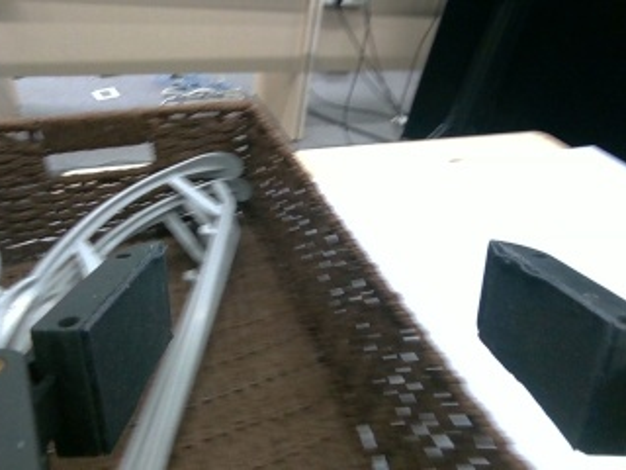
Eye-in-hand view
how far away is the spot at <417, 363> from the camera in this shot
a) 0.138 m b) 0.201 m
b)

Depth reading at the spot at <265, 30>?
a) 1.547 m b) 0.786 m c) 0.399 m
a)

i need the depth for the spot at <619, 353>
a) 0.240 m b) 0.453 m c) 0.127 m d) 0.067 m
d)

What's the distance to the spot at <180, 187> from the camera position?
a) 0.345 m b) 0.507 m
a)

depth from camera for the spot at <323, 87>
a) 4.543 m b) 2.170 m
b)

